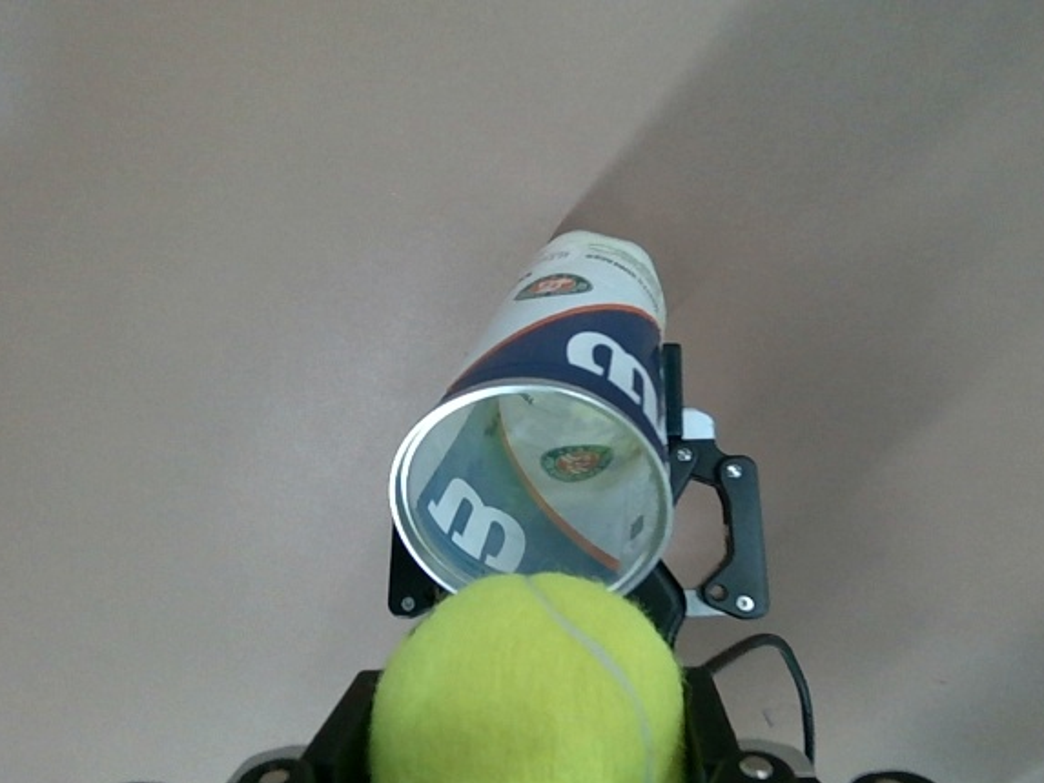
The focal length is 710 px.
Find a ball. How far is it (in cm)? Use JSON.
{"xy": [525, 720], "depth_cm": 12.3}
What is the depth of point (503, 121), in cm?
33.6
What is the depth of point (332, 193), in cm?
35.6
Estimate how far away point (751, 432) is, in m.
0.400
